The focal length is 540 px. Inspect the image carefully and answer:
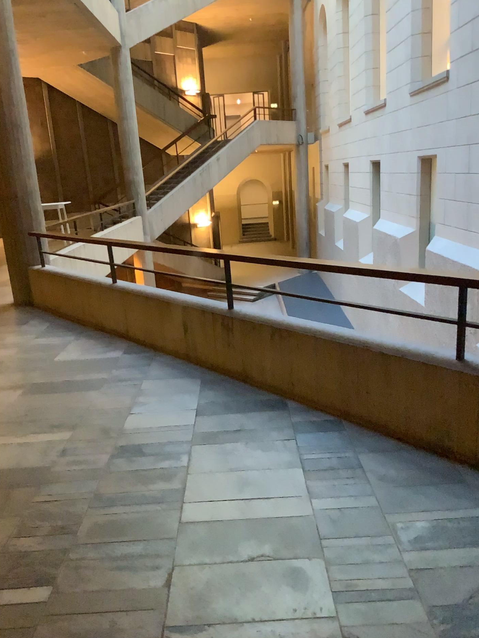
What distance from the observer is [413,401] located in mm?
2941

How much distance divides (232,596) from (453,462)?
54.6 inches

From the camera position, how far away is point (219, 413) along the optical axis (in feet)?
11.4

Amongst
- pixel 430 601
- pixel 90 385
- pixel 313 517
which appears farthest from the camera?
pixel 90 385

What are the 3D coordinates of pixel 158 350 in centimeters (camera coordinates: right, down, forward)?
(-72, 28, 480)

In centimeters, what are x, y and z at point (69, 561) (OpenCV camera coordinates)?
(-69, 99, 222)

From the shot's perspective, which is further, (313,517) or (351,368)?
(351,368)

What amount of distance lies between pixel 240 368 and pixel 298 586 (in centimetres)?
212

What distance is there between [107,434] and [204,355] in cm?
125

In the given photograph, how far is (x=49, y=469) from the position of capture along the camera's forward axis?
9.59 ft

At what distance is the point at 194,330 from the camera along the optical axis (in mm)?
4408

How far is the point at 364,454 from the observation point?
2876 mm

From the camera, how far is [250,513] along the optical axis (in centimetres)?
244

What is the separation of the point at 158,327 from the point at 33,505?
2.33m

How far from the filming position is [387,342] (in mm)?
3077

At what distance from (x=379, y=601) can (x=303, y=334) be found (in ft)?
5.92

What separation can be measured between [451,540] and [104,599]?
4.48 feet

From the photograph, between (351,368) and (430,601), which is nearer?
(430,601)

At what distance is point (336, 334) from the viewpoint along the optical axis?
3.30m

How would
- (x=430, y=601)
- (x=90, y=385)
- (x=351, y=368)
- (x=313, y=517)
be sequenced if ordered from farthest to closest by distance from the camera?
(x=90, y=385), (x=351, y=368), (x=313, y=517), (x=430, y=601)

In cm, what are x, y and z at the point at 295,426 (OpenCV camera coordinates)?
(34, 65, 325)

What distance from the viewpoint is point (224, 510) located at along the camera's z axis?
8.11 feet

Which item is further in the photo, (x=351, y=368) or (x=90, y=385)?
(x=90, y=385)
